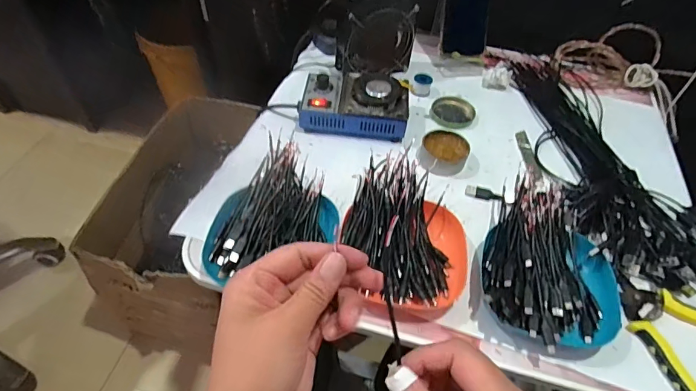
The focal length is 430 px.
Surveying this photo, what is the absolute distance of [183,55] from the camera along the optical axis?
117.0 cm

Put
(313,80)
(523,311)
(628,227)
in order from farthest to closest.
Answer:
1. (313,80)
2. (628,227)
3. (523,311)

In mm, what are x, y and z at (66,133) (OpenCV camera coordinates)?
(-860, -191, 1316)

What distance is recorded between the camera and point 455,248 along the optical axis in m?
0.48

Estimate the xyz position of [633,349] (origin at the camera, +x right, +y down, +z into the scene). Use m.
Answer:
(0.288, 0.156, 0.435)

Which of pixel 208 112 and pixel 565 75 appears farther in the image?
pixel 208 112

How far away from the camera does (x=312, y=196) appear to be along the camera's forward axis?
500mm

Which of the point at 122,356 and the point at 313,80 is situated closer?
the point at 313,80

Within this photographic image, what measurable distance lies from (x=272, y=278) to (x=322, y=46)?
23.28 inches

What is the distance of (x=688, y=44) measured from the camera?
0.67 m

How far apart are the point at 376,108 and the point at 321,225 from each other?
20.0 cm

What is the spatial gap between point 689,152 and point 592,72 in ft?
2.19

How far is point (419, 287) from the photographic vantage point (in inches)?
17.61

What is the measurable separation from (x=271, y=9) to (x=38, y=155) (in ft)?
2.98

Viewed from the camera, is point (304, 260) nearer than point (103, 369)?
Yes

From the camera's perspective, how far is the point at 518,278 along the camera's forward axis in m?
0.43

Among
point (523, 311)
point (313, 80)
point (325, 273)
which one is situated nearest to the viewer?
point (325, 273)

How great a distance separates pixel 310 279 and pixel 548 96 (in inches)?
23.32

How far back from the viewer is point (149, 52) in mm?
1163

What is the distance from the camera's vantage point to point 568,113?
2.195 ft

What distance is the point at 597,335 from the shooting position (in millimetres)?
432

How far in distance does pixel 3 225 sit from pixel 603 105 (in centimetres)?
140.3

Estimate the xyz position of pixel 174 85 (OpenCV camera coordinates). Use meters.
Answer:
(-0.488, -0.309, 1.213)
